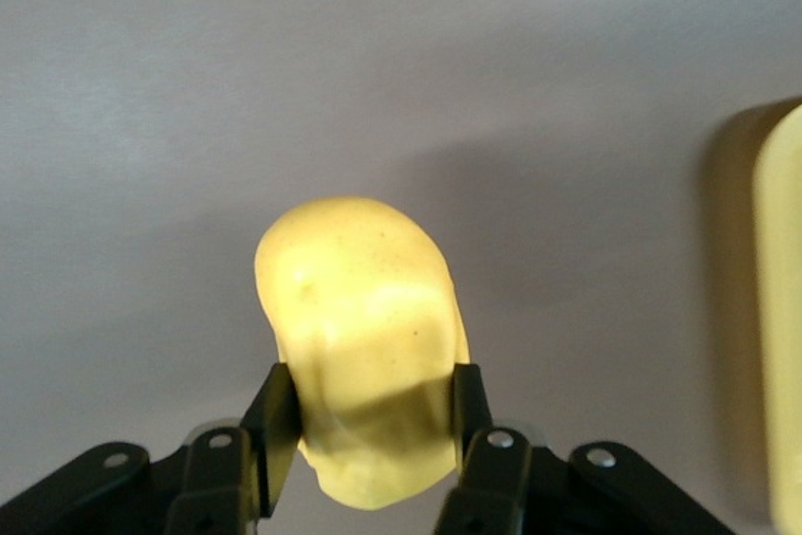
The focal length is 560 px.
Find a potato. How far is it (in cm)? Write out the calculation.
Pixel: (361, 340)
Edge pixels: (332, 199), (410, 497)
Apparent size = √((410 - 332)² + (497 - 199)²) = 308 px
True size ≈ 8.8 cm
Distance from the camera = focal length · true size / apparent size = 560 · 8.8 / 308 = 16.0 cm
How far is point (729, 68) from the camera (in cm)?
27.6
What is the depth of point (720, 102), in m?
0.279
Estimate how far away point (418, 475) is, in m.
0.155
